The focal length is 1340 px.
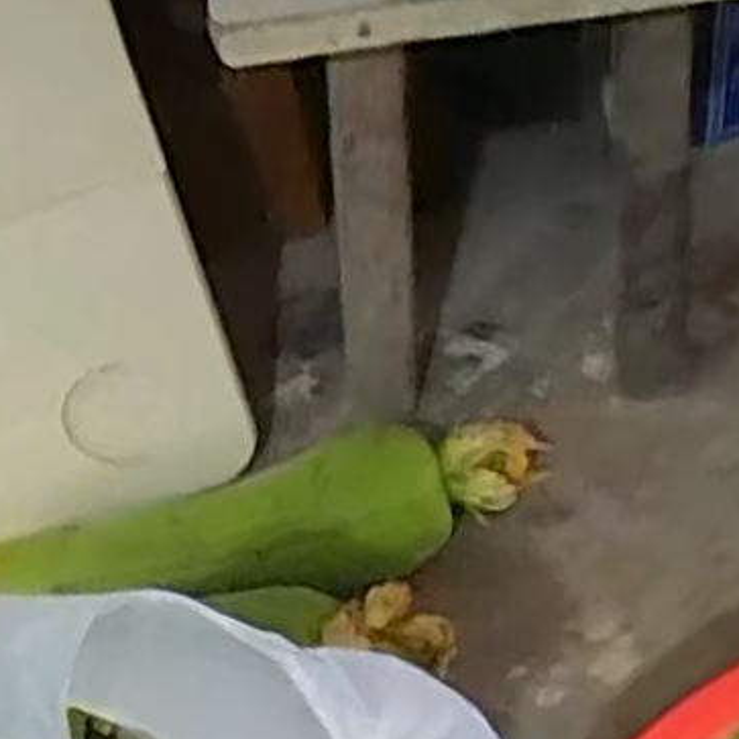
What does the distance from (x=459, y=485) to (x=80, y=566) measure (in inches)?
7.44

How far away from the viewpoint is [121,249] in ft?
2.12

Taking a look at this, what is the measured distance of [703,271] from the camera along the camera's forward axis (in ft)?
2.58

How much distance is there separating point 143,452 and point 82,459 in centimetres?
3.1

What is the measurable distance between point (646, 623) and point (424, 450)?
0.459 feet

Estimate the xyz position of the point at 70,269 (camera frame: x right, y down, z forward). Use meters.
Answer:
(-0.136, -0.044, 0.647)

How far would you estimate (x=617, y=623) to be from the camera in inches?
25.44

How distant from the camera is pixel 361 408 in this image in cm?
73.1

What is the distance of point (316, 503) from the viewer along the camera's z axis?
2.119 ft

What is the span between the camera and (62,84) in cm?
60.1

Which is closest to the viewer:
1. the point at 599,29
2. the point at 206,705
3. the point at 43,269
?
the point at 206,705

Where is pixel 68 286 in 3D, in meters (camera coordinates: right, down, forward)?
(-0.138, -0.037, 0.652)

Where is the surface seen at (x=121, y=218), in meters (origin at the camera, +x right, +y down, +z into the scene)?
(-0.111, -0.066, 0.637)

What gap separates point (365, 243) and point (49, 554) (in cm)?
21.6

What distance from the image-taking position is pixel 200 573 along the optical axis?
2.185 ft

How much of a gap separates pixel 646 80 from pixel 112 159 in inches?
9.47

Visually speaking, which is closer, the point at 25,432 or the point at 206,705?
the point at 206,705

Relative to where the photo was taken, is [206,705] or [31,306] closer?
[206,705]

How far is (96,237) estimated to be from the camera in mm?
639

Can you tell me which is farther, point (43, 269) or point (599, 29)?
point (43, 269)

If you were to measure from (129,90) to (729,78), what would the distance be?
1.183 feet

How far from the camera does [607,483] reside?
2.313ft

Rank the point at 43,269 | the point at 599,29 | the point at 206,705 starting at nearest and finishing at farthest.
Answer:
1. the point at 206,705
2. the point at 599,29
3. the point at 43,269
